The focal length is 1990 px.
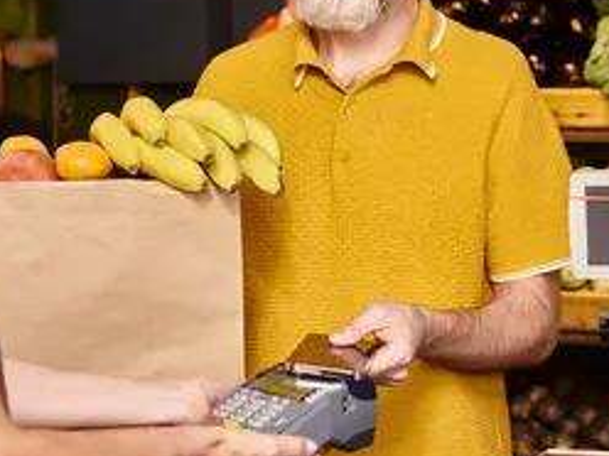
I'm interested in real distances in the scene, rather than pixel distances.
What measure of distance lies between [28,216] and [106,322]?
6.5 inches

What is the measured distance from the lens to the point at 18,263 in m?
2.39

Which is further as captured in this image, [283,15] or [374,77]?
[283,15]

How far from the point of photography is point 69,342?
95.4 inches

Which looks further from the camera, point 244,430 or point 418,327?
point 418,327

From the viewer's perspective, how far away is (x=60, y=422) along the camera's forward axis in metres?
2.36

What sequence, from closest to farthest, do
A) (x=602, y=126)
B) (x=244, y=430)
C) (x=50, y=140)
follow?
(x=244, y=430) < (x=602, y=126) < (x=50, y=140)

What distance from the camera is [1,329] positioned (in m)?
2.40

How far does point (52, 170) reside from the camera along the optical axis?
247 cm

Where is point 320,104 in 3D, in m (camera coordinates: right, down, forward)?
(0.02, -0.19, 3.10)

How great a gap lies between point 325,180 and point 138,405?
789mm

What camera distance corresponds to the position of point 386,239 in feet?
9.96

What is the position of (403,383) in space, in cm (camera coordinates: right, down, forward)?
(15, 24, 304)

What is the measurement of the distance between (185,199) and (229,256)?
94 millimetres

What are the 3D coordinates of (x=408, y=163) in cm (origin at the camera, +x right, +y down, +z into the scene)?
(16, -10, 304)

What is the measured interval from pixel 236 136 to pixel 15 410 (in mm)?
443

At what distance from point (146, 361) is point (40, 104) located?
4504 millimetres

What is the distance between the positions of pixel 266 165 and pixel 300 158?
1.77 ft

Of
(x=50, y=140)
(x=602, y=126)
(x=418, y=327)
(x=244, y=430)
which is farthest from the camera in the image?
(x=50, y=140)

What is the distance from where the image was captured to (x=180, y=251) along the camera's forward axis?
2441 mm

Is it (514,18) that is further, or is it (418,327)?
(514,18)

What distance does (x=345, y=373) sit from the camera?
2383 millimetres

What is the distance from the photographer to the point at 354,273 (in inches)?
120
